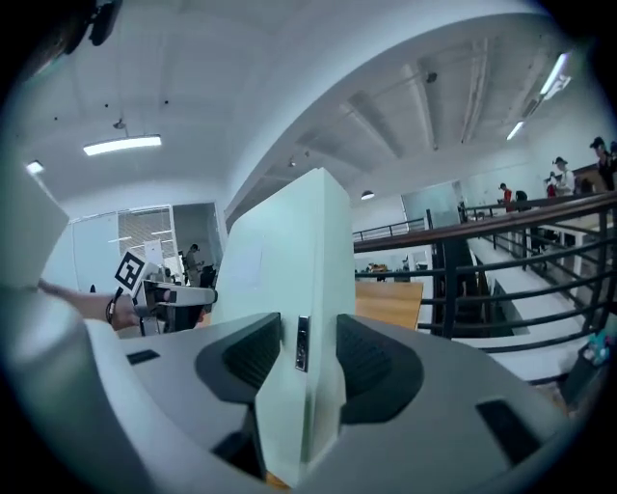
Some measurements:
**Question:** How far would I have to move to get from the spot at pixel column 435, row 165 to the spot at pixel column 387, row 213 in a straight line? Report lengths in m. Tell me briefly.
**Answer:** It comes to 2.93 m.

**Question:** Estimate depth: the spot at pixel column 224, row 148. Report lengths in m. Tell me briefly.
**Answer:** Roughly 2.60 m from the viewpoint.

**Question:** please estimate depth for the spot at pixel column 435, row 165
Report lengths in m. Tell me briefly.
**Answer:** Depth: 4.20 m.

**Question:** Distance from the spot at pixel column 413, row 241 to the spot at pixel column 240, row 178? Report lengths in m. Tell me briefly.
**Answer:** Roughly 2.40 m in a straight line.

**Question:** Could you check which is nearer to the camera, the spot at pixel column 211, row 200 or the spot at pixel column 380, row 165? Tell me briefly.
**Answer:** That would be the spot at pixel column 211, row 200.

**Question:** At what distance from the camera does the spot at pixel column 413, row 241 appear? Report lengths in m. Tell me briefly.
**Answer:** That's 0.70 m.

